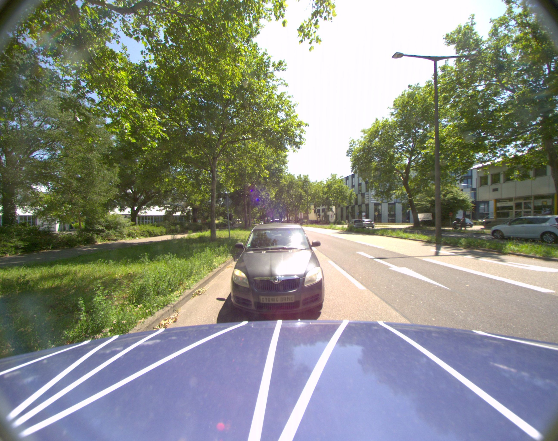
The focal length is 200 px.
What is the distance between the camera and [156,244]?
1277 centimetres

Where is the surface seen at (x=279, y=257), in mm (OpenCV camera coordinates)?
(-6, 660, 3723)

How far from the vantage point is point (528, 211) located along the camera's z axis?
21858 millimetres

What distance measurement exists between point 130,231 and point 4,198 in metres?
7.04

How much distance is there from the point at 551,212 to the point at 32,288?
1501 inches

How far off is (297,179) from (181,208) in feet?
93.0

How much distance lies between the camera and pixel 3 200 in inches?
398

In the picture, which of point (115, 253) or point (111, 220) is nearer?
point (115, 253)

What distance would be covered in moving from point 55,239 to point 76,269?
776 centimetres

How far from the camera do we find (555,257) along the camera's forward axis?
651 centimetres

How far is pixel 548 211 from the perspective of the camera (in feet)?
71.9

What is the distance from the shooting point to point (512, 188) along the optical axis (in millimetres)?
24113

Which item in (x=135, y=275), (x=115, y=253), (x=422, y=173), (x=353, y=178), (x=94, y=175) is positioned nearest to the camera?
(x=135, y=275)

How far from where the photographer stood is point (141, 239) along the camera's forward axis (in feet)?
55.8

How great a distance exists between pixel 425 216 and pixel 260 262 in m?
41.3

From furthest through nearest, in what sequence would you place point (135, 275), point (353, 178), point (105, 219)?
point (353, 178) > point (105, 219) > point (135, 275)

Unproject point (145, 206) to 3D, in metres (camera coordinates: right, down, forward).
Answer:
(-21.62, -2.61, 31.50)

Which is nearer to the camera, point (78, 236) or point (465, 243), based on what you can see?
point (465, 243)

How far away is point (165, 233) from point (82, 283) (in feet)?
56.4

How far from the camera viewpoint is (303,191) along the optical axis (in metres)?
55.5

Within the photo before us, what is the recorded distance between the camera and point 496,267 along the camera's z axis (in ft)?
20.8

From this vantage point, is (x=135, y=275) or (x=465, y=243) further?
(x=465, y=243)

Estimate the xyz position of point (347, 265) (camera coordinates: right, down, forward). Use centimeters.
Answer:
(245, 154, 712)
